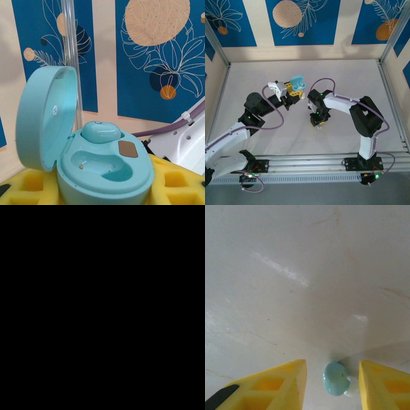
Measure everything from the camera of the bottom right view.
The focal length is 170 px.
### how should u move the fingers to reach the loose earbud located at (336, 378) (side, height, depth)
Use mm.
2 mm right, then 12 mm down, then 2 mm forward.

